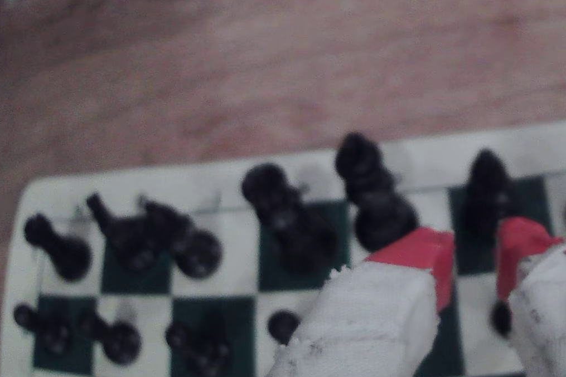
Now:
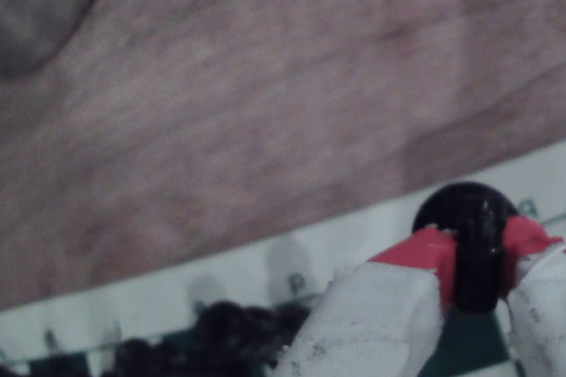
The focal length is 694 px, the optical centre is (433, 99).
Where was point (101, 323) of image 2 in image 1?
[202, 190]
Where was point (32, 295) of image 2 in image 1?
[133, 163]
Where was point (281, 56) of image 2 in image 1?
[413, 21]
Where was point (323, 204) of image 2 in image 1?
[430, 126]
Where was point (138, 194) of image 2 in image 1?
[267, 97]
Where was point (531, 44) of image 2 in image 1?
out of view
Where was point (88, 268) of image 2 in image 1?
[202, 147]
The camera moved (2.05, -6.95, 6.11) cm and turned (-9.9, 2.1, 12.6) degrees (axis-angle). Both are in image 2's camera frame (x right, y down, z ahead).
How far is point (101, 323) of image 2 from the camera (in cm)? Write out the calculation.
Match in image 1: (202, 190)
Lens distortion: too large to triangulate
Depth by eye: about 21.1 cm
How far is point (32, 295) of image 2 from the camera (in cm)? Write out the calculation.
Match in image 1: (133, 163)
Lens distortion: too large to triangulate
Depth by eye: about 22.2 cm
